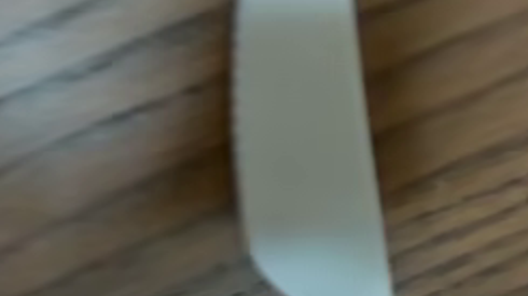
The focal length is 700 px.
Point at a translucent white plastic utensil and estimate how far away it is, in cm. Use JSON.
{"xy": [304, 158], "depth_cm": 11.9}
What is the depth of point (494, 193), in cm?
12.4
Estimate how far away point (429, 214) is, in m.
0.12
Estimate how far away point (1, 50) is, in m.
0.11
